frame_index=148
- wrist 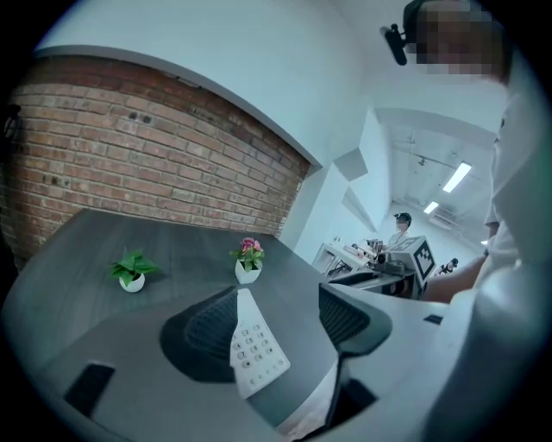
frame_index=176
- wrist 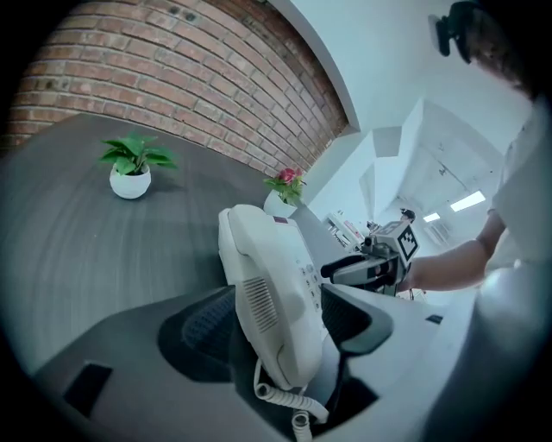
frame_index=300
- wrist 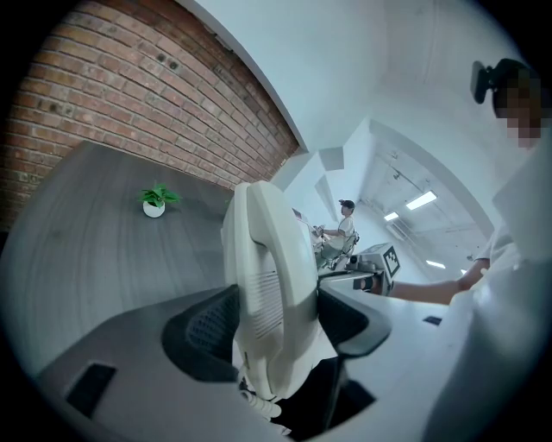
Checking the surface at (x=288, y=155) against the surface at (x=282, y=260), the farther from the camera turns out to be the surface at (x=288, y=155).
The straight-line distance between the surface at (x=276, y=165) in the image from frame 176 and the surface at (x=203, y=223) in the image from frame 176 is 70cm.
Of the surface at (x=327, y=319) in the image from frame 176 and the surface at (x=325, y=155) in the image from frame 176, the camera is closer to the surface at (x=327, y=319) in the image from frame 176.
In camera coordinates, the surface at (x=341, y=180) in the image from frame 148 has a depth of 104cm.
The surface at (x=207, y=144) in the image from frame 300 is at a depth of 64cm.
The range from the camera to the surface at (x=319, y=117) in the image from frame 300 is 82cm.
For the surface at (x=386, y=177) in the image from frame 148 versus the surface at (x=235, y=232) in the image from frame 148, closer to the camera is the surface at (x=235, y=232) in the image from frame 148.
